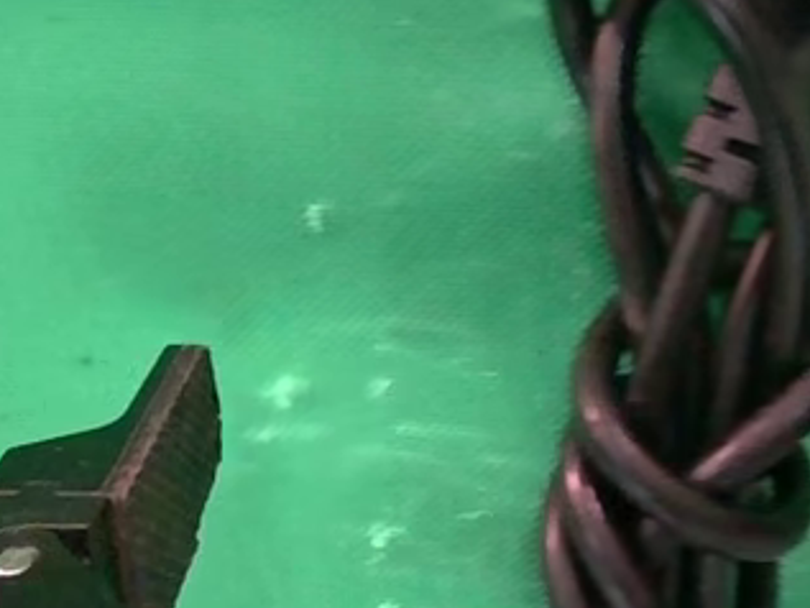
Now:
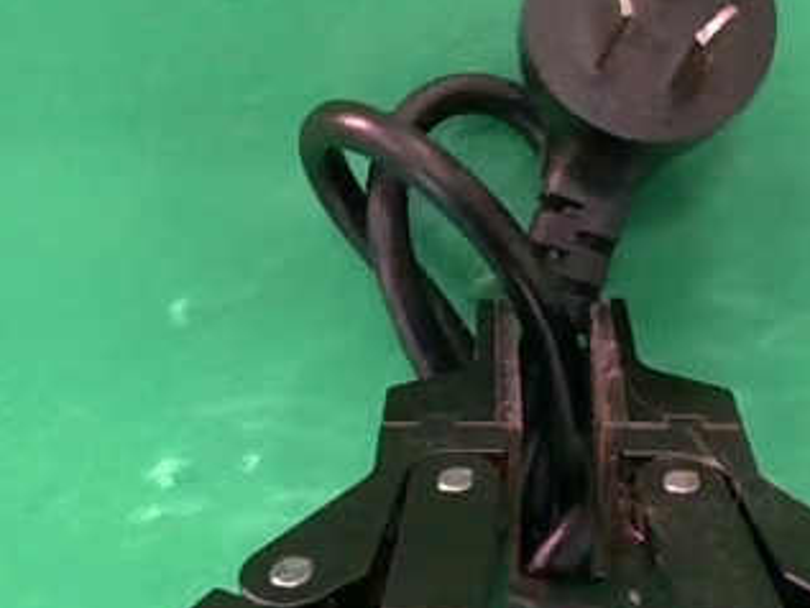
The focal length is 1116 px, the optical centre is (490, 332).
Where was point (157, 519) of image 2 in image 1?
[270, 442]
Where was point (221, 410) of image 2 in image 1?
[350, 328]
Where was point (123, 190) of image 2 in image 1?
[264, 77]
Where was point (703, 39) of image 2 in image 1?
moved
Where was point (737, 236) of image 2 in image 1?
out of view
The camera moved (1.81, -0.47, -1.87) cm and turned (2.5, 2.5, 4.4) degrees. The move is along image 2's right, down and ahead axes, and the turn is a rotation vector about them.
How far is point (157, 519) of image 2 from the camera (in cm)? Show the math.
Same point in image 1: (270, 442)
Lens distortion: small
Corrected for the turn = (270, 442) rotated by (-2.5, -2.5, -4.4) degrees = (229, 511)
Disparity in x = 229 − 157 = 72 px
Pixels from centre = 229 − 490 = -261 px
Depth = (focal length × move right − pixels from centre × move ahead) / disparity = (1116 × 1.81 − (-261) × (-1.87)) / 72 = (2019.96 − 488.07) / 72 = 1531.89 / 72 = 21.3 cm
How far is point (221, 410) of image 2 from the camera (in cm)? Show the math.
Same point in image 1: (350, 328)
Lens distortion: small
Corrected for the turn = (350, 328) rotated by (-2.5, -2.5, -4.4) degrees = (302, 390)
Disparity in x = 302 − 221 = 81 px
Pixels from centre = 302 − 490 = -188 px
Depth = (focal length × move right − pixels from centre × move ahead) / disparity = (1116 × 1.81 − (-188) × (-1.87)) / 81 = (2019.96 − 351.56) / 81 = 1668.4 / 81 = 20.6 cm
